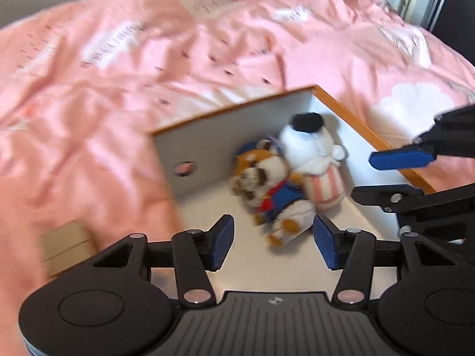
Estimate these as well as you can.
If the image were flipped top to bottom before planning, on which side, left or right, would the white toy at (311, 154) appear?
A. right B. left
A
If the white toy were pushed a little toward the right edge of the frame, would it get farther from the centre?
A. yes B. no
A
